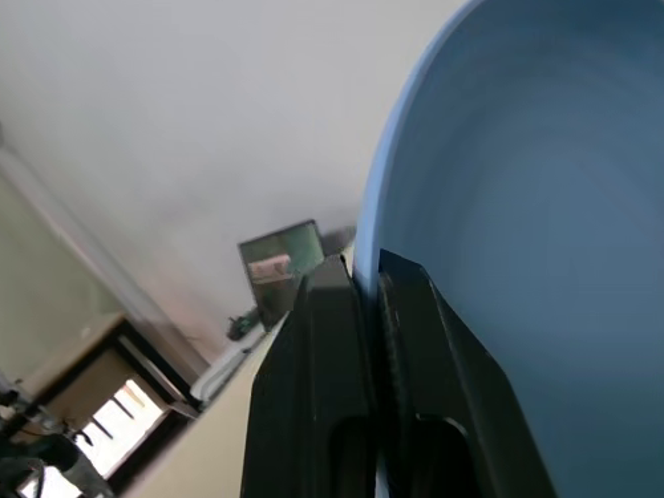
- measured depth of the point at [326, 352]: 0.070 m
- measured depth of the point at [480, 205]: 0.135 m
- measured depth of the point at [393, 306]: 0.077 m
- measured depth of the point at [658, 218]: 0.169 m
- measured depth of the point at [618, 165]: 0.163 m
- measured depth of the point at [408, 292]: 0.080 m
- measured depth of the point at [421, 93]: 0.104 m
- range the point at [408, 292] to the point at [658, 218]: 0.129 m
